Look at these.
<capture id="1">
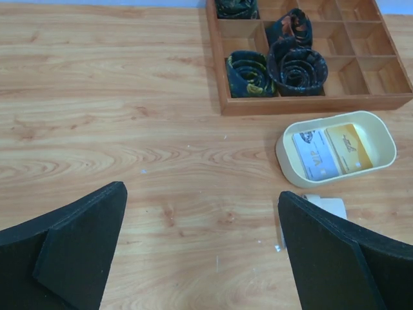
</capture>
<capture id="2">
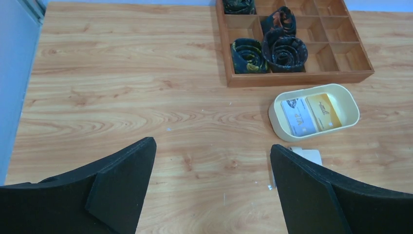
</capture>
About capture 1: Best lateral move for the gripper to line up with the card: right.
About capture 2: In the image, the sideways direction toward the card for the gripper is right.
